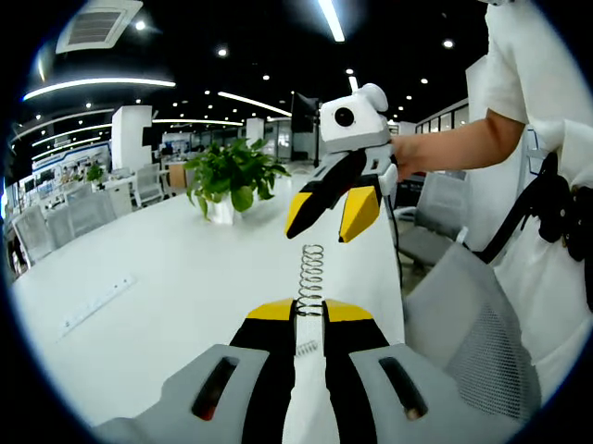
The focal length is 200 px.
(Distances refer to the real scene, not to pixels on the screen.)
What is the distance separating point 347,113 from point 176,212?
0.874 m

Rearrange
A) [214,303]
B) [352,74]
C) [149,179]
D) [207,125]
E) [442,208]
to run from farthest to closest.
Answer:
[207,125], [352,74], [149,179], [442,208], [214,303]

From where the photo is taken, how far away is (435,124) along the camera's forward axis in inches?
158.05

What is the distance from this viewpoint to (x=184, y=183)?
3.842 metres

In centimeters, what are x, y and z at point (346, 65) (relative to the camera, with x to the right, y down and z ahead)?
(86.8, -313.5, 309.6)

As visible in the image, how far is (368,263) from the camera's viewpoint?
0.479 metres

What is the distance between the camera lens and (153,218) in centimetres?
68.2

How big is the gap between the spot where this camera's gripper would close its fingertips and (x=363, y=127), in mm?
184

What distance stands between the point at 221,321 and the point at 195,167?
584mm

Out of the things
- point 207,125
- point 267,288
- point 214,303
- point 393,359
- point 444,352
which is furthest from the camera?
point 207,125

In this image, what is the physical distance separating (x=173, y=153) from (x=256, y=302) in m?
6.895

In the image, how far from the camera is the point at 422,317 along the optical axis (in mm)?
267

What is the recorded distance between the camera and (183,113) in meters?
4.989

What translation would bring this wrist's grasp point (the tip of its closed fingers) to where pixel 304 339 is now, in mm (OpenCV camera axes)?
(-4, 134, 151)

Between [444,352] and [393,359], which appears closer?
[393,359]

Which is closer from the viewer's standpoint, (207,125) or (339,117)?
(339,117)

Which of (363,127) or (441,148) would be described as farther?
(441,148)

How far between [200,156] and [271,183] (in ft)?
0.985

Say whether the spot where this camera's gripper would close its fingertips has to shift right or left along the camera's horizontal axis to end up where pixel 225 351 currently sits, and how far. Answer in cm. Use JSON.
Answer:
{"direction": "left", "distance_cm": 3.2}

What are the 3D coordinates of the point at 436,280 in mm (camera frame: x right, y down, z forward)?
(234, 114, 278)

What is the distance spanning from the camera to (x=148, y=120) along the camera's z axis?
3737 millimetres

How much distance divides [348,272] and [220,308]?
29.3 cm

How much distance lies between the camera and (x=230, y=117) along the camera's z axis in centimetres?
544.4

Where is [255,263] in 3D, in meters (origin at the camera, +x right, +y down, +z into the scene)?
(-0.122, 0.114, 0.464)

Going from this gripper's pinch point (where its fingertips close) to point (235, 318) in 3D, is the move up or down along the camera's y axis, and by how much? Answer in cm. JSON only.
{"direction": "down", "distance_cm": 11.9}

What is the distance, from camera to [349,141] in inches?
8.29

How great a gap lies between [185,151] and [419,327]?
7.152 m
